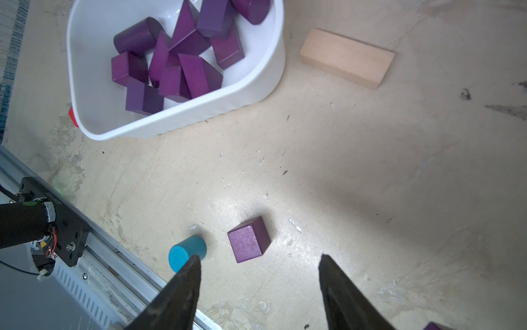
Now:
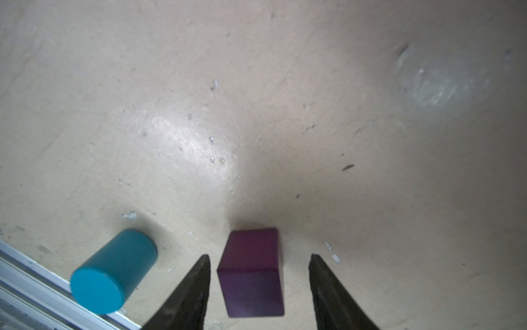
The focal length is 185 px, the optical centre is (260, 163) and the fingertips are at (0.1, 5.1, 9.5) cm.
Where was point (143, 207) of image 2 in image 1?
[198, 221]
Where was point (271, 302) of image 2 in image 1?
[254, 247]
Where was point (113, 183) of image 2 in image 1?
[185, 211]
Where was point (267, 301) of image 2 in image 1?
[252, 246]
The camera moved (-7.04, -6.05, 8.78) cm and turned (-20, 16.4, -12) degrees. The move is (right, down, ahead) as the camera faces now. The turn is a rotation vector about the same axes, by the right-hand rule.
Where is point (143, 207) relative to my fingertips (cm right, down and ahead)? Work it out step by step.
Match in image 1: (198, 221)
Lens distortion: small, but non-square pixels can throw off triangulation
Depth ≈ 11.7 cm
Right of the camera ≈ -7.4 cm
Down from the camera ≈ 2.6 cm
Offset = (right, down, depth) − fingertips = (-7.4, 2.6, 11.7) − (0.1, 5.1, 9.5) = (-7.5, -2.5, 2.2) cm
Between the fingers? no
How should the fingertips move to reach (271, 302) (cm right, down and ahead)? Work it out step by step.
Match in image 1: (254, 247)
Lens distortion: small
Without the rotation = (254, 247) rotated by (20, -16.4, 12) degrees = (191, 172)
Parallax in y = 172 − 302 = -130 px
Pixels from centre = 172 − 163 = 9 px
Depth = (focal length × move down − pixels from centre × move ahead) / parallax = (185 × (-6.05) − 9 × 8.78) / (-130) = (-1119.25 − 79.02) / (-130) = -1198.27 / (-130) = 9.2 cm
Right of the camera ≈ 0.5 cm
Down from the camera ≈ 6.5 cm
Offset = (right, down, depth) − fingertips = (0.5, 6.5, 9.2) − (0.1, 5.1, 9.5) = (0.4, 1.4, -0.3) cm
Between the fingers? maybe
